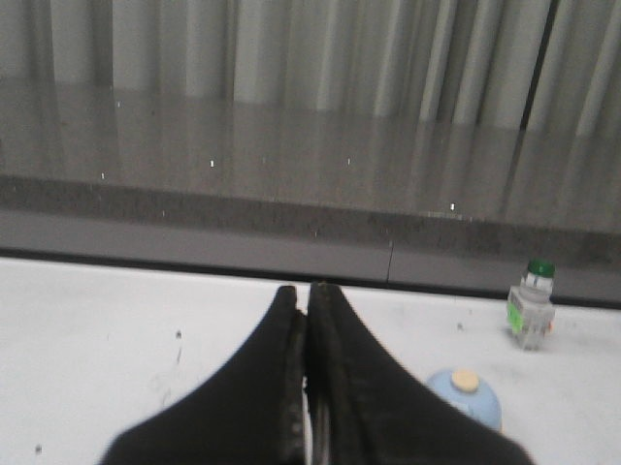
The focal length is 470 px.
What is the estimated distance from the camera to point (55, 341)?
407 millimetres

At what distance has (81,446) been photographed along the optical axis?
12.26 inches

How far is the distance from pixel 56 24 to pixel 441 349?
1.059m

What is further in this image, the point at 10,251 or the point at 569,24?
the point at 569,24

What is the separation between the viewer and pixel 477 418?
0.331 metres

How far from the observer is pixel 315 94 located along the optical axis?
43.22 inches

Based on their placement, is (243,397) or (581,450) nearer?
(243,397)

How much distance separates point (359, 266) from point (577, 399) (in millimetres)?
240

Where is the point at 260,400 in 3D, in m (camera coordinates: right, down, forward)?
(-0.007, 0.027, 0.068)

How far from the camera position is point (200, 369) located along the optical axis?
15.40 inches

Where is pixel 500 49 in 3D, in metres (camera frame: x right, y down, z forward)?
(0.423, -0.361, 1.073)

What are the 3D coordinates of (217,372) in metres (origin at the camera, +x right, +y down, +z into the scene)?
(-0.015, 0.026, 0.078)

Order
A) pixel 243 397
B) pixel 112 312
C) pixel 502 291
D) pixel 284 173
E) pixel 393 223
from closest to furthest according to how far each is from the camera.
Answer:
pixel 243 397
pixel 112 312
pixel 393 223
pixel 502 291
pixel 284 173

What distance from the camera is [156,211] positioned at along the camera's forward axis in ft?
1.697

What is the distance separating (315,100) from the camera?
1.103 metres

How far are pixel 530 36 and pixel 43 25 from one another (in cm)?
108.1

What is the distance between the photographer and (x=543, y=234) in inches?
20.34

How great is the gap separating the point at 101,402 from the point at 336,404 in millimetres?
333

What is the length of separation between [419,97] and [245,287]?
754 mm

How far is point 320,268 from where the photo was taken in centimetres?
54.7

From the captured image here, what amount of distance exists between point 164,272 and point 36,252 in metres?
0.145

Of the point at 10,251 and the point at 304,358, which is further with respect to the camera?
the point at 10,251

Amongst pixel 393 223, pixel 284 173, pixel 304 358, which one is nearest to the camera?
pixel 304 358
